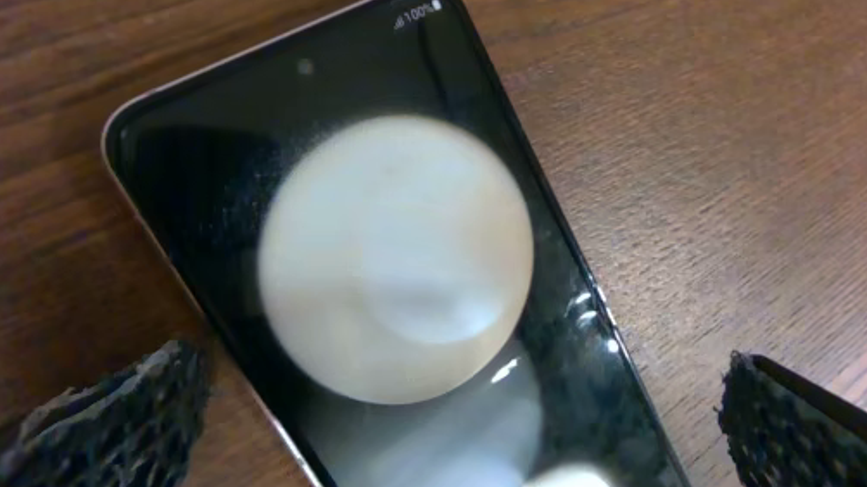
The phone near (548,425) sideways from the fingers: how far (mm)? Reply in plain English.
To be in line with the phone, the fingertips should slide 17 mm to the right.
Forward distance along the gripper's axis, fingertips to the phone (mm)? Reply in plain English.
For the fingertips to be even with the phone, the arm must advance 16 mm.
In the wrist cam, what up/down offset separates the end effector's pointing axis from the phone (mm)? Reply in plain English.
Measured in the wrist cam image, the phone's vertical distance from the end effector's aim line is 29 mm down.
